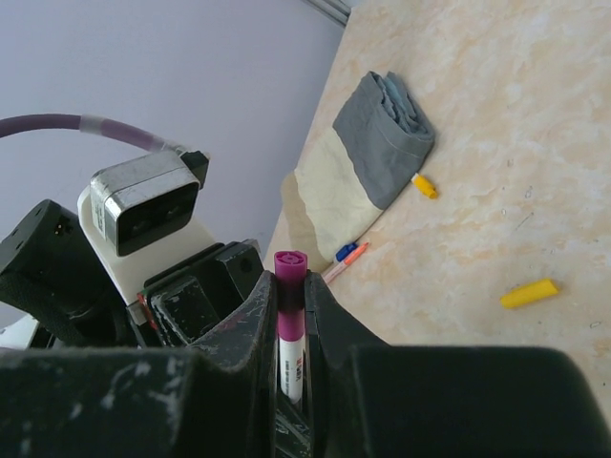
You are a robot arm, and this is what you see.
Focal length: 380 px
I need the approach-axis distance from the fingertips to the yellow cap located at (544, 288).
60 mm.
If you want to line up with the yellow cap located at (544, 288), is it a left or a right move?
Right.
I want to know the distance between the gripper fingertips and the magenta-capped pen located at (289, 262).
14 mm.
